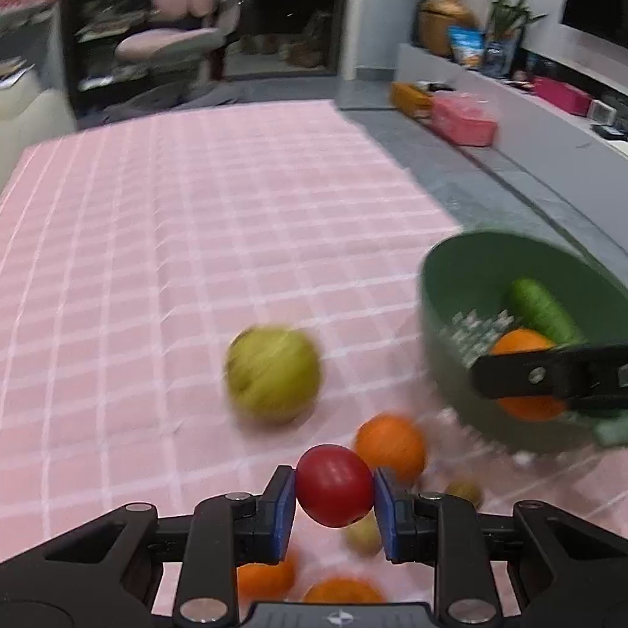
> A crop window starts centred on the image; to bring it closer to the bowl @ 454,279, should it slide right or left?
right
> If this photo were printed on thin paper and viewed from the printed side, on which side would the bowl @ 454,279 be: right or left?
right
> If someone denied that the small red tomato @ 335,494 is nearer the camera than the yellow-green pear, would they be right or wrong?
wrong
> If this scene were split into depth-ordered layers for compositing, would the layer for the yellow-green pear sit below the layer for the small red tomato @ 335,494?
yes
